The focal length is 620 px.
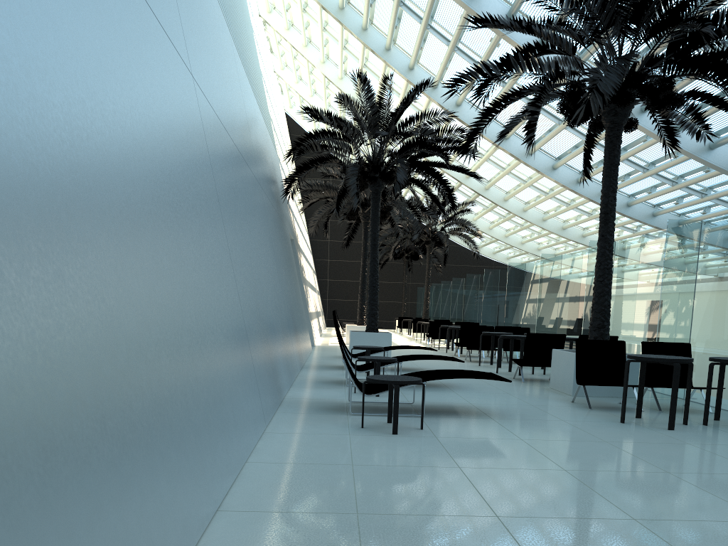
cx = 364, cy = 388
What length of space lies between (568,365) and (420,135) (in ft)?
24.2

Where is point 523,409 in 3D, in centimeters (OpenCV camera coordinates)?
(200, 27, 778)

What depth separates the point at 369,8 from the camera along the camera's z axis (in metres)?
18.6

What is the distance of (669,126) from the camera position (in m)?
10.8

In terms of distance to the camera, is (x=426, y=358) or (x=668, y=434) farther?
(x=426, y=358)

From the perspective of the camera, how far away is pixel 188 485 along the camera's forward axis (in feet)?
10.1

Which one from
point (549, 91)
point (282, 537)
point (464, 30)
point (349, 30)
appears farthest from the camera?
point (349, 30)

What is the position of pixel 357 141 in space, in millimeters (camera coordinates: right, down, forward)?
(-153, -5618, 14084)

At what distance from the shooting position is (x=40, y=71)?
7.32 ft

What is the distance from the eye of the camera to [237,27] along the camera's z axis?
12.2 m

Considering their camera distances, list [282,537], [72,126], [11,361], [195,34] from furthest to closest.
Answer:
[195,34] → [282,537] → [72,126] → [11,361]

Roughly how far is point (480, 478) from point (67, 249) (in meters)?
3.17

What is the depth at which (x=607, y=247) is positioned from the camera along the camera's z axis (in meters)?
9.54

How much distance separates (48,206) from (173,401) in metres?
1.21

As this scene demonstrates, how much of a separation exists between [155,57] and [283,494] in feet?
10.0

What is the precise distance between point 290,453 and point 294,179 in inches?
426

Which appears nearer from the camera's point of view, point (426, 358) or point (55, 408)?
point (55, 408)

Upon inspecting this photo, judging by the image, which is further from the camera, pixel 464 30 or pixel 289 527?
pixel 464 30

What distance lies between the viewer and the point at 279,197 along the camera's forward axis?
1553 cm

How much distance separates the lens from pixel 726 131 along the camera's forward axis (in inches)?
576

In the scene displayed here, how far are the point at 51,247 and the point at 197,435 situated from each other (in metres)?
1.56

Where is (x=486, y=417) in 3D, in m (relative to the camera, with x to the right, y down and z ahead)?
(1.40, 0.34, 7.09)

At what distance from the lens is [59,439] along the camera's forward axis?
185 cm
